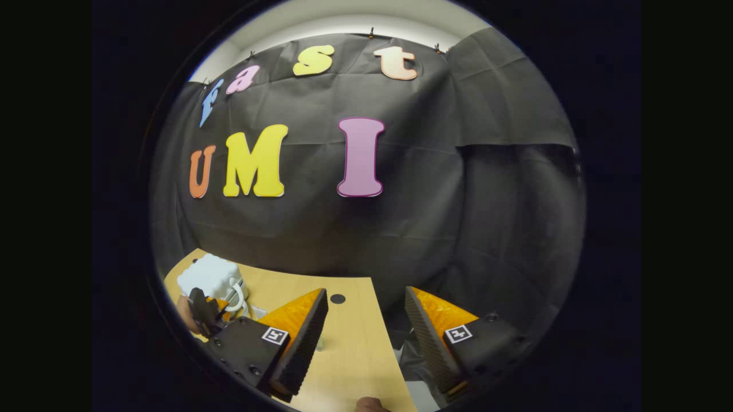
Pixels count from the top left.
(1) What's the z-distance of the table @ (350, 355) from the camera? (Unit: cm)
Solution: 38.2 centimetres.
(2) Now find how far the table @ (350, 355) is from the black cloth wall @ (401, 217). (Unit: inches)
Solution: 23.2 inches.
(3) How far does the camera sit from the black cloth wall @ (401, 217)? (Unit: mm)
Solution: 744 millimetres.
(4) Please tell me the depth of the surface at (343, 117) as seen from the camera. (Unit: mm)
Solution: 591 millimetres.
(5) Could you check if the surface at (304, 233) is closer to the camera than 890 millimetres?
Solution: Yes.
